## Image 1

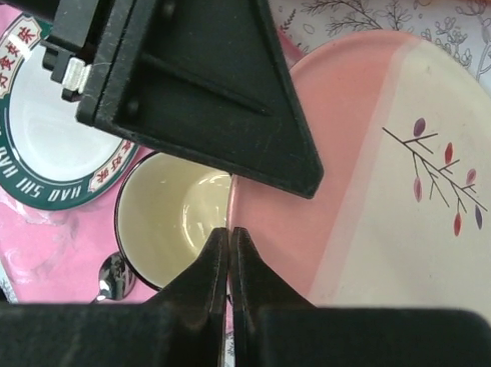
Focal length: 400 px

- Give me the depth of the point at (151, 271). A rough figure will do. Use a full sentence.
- Relative to the camera, the point at (151, 271) sits at a depth of 236 millimetres.
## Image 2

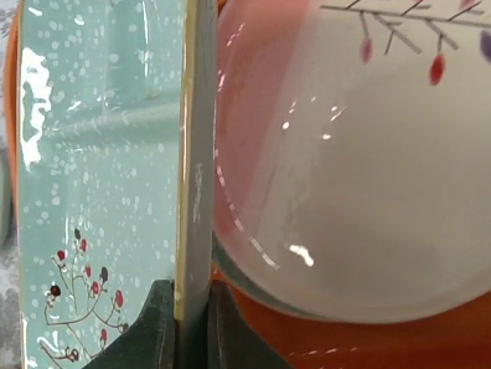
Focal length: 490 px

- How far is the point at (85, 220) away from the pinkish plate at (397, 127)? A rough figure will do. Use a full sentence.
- As the crow flies, the point at (85, 220) to the pinkish plate at (397, 127) is 145 millimetres.
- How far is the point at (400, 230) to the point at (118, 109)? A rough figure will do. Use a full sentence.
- The point at (400, 230) and the point at (118, 109) sit about 133 millimetres from each other.
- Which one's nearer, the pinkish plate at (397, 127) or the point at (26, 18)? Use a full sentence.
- Checking the pinkish plate at (397, 127) against the point at (26, 18), the one with less depth is the point at (26, 18).
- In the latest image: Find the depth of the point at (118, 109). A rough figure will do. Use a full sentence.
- The picture puts the point at (118, 109) at a depth of 186 millimetres.
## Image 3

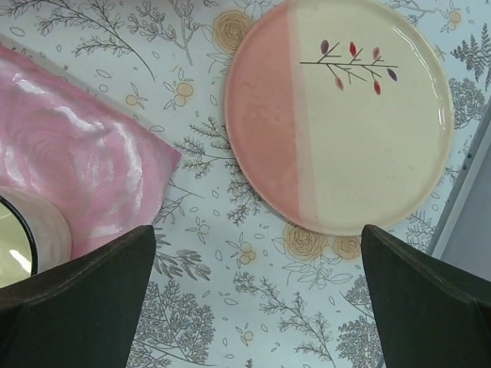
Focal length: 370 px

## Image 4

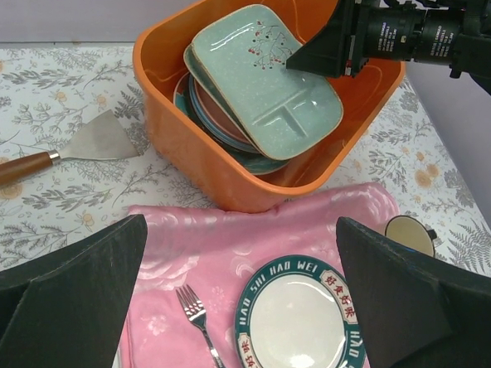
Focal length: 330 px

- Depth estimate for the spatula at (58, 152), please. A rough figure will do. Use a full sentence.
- From the viewpoint of this photo, the spatula at (58, 152) is 443 millimetres away.
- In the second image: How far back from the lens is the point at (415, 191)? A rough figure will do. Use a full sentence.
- The z-distance from the camera to the point at (415, 191) is 223 millimetres.
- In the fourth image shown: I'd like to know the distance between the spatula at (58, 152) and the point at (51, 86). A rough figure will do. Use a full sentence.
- The direct distance between the spatula at (58, 152) and the point at (51, 86) works out to 124 millimetres.
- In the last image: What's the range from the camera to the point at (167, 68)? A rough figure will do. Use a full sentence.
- In camera coordinates, the point at (167, 68) has a depth of 468 millimetres.
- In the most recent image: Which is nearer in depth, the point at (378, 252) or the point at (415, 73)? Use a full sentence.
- The point at (378, 252) and the point at (415, 73) differ in depth, and the closer of them is the point at (378, 252).
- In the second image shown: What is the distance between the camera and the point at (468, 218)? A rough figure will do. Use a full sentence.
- The estimated depth of the point at (468, 218) from the camera is 207 millimetres.
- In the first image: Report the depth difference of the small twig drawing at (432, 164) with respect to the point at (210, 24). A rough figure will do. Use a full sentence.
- Subtracting the depth of the point at (210, 24) from that of the small twig drawing at (432, 164) gives 67 millimetres.
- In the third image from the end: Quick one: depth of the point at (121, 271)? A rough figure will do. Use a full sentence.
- The estimated depth of the point at (121, 271) from the camera is 183 millimetres.
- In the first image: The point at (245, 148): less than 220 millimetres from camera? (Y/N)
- Y
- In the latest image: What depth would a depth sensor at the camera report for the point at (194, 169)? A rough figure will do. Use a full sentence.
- From where the picture was taken, the point at (194, 169) is about 429 millimetres away.
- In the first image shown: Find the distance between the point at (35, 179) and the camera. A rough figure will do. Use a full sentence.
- The distance from the camera to the point at (35, 179) is 362 millimetres.
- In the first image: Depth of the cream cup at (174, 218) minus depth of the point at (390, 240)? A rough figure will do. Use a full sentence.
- Compared with the point at (390, 240), the cream cup at (174, 218) is farther from the lens by 124 millimetres.
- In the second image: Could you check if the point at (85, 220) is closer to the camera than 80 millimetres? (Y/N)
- N
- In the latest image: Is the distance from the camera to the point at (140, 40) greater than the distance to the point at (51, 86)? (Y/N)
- N
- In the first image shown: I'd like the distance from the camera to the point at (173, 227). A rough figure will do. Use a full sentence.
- Measured from the camera, the point at (173, 227) is 300 millimetres away.
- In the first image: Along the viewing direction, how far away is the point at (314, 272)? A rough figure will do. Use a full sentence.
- From the look of it, the point at (314, 272) is 166 millimetres from the camera.
